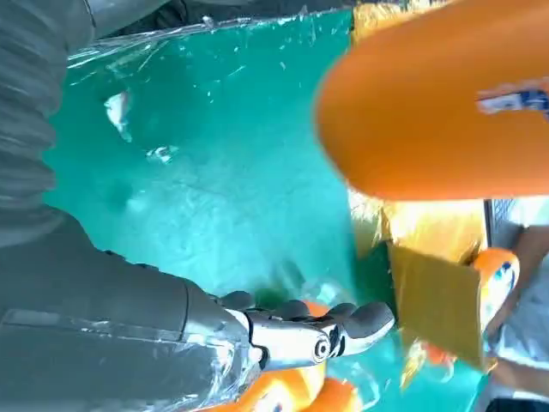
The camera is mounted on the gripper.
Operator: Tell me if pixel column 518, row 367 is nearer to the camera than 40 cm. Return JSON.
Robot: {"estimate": false}
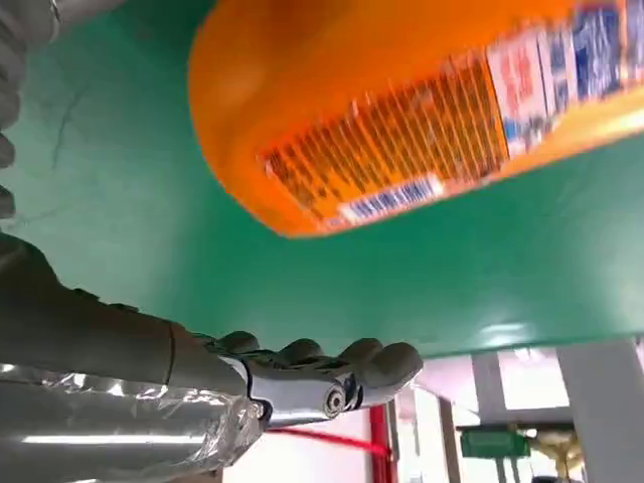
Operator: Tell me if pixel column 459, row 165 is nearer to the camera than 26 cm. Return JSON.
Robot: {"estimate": true}
